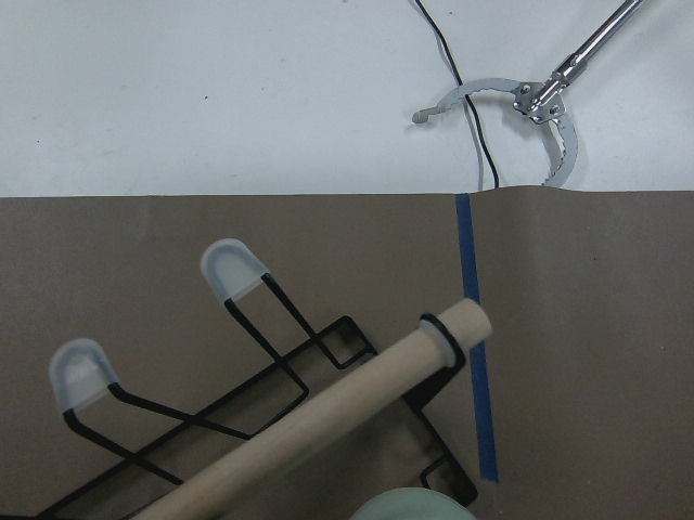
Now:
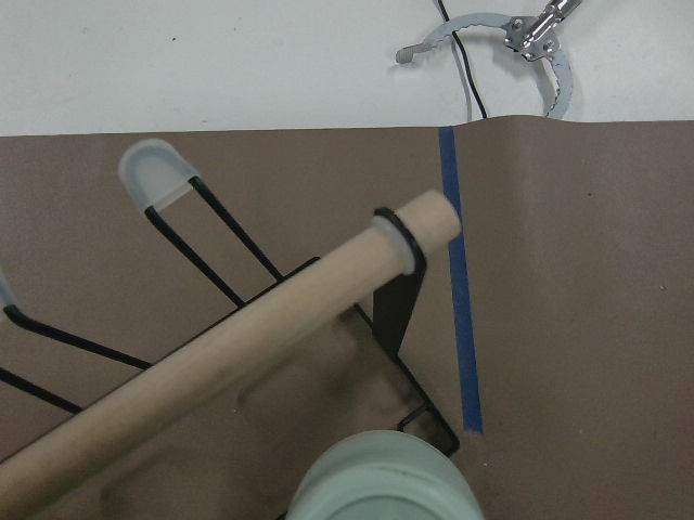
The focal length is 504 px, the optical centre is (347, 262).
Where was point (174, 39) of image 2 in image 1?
[206, 98]
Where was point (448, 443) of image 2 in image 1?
[467, 493]
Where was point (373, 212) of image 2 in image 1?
[396, 273]
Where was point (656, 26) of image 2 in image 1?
[655, 91]
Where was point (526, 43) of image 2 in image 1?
[534, 107]
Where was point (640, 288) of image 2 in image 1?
[642, 348]
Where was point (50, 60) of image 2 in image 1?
[91, 115]
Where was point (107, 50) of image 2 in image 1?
[144, 107]
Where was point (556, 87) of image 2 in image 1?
[562, 148]
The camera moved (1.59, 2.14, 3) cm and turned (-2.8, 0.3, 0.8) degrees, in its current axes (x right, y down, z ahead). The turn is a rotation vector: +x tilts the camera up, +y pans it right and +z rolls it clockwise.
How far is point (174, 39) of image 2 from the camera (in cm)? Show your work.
In image 1: (206, 98)
Lens distortion: small
Without the rotation = (206, 98) rotated by (2.8, -0.3, -0.8) degrees = (198, 72)
Shift in y = 72 − 39 = 33 px
Pixels from centre = 72 − 262 = -190 px
Depth = (focal length × move down − pixels from centre × move ahead) / shift = (504 × 2.14 − (-190) × 3) / 33 = (1078.56 − (-570)) / 33 = 1648.56 / 33 = 50.0 cm
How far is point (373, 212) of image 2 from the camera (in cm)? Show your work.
In image 1: (396, 273)
Lens distortion: small
Without the rotation = (396, 273) rotated by (2.8, -0.3, -0.8) degrees = (393, 248)
Shift in y = 248 − 212 = 36 px
Pixels from centre = 248 − 262 = -14 px
Depth = (focal length × move down − pixels from centre × move ahead) / shift = (504 × 2.14 − (-14) × 3) / 36 = (1078.56 − (-42)) / 36 = 1120.56 / 36 = 31.1 cm
